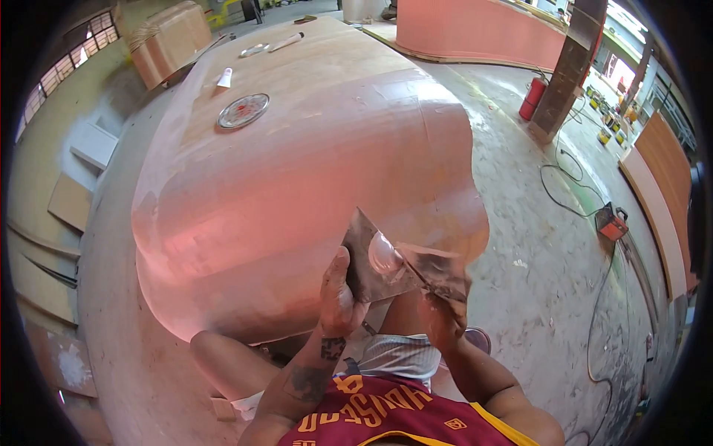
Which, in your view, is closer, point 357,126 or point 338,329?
point 338,329

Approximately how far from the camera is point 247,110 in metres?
0.486

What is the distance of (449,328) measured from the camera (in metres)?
0.253

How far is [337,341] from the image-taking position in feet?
1.034

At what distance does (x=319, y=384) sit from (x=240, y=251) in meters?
0.318

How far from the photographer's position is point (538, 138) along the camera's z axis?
122.1 cm

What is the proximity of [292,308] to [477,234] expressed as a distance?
50.5 centimetres

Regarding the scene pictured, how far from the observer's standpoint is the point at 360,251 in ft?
1.080

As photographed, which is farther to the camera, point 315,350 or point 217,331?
point 217,331

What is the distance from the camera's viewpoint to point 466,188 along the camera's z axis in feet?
1.751

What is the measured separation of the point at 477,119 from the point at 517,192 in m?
0.633

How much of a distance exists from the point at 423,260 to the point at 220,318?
487mm

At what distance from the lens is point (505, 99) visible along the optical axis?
1504 millimetres

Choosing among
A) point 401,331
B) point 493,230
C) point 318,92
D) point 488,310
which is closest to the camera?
point 401,331

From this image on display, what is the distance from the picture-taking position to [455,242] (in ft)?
1.782

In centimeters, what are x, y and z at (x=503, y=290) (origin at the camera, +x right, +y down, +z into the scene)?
(64.6, 31.2, 82.5)

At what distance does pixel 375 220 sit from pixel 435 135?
24.0 centimetres

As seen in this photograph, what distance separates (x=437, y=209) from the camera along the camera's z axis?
0.519 m

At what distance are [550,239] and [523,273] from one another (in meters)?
0.312

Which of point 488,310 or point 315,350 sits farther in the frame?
point 488,310

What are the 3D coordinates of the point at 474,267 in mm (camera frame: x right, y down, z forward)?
(508, 208, 883)

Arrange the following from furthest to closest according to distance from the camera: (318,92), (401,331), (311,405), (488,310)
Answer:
(488,310) → (318,92) → (401,331) → (311,405)

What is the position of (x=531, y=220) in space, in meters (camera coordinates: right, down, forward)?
(0.944, 0.002, 0.974)
